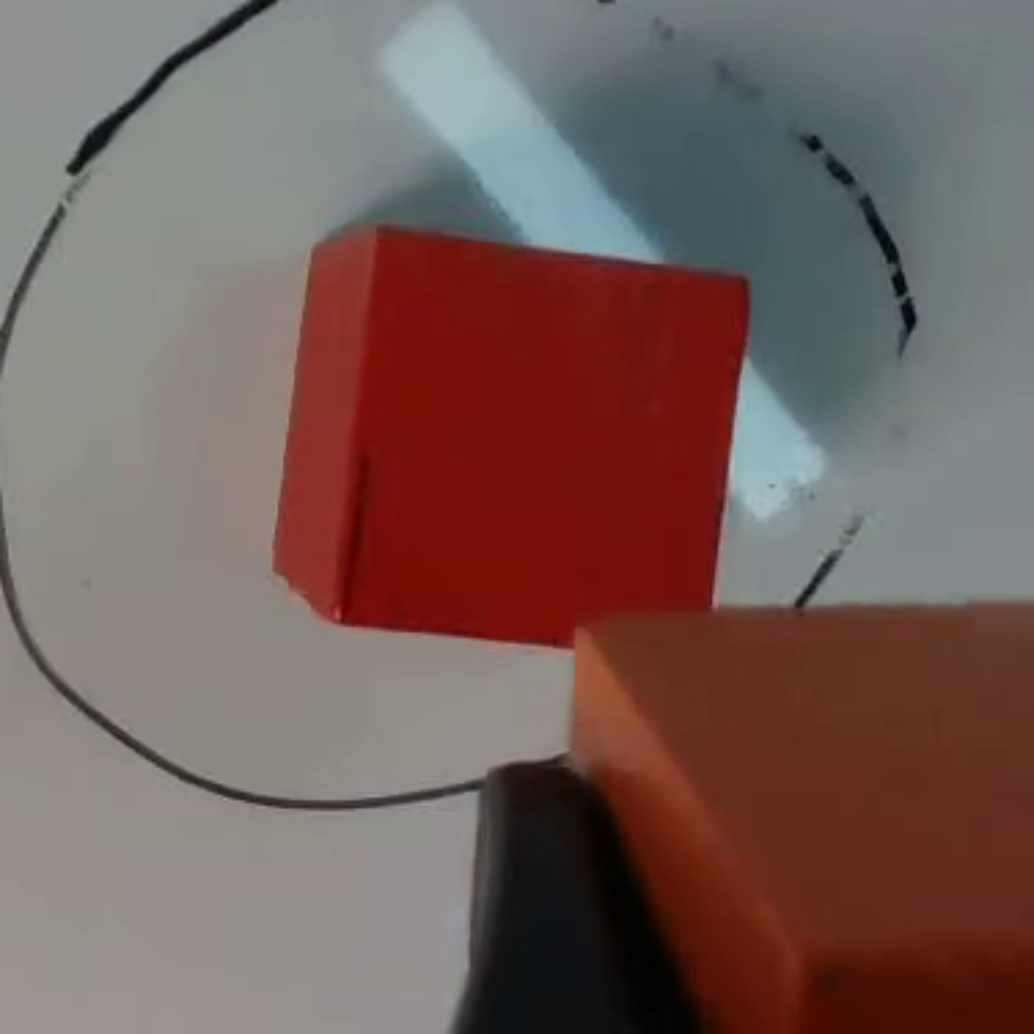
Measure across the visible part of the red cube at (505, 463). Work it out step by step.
Real size: about 4.9 cm
Endpoints: (482, 638), (534, 248)
Size in the image = sqrt((534 - 482)^2 + (638 - 248)^2) = 393 px
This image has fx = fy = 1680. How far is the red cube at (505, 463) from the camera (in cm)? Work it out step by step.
Depth = focal length * real size / size in the image = 1680 * 4.9 / 393 = 20.9 cm
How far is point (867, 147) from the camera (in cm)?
27.4
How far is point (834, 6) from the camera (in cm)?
27.3
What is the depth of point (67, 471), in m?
0.254
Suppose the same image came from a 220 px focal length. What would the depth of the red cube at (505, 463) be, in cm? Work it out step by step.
Depth = focal length * real size / size in the image = 220 * 4.9 / 393 = 2.7 cm
